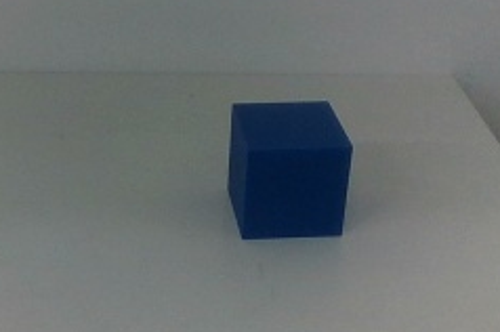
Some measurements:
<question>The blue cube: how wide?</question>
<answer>Approx. 59 millimetres.</answer>
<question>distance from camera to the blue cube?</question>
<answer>Approx. 448 millimetres.</answer>
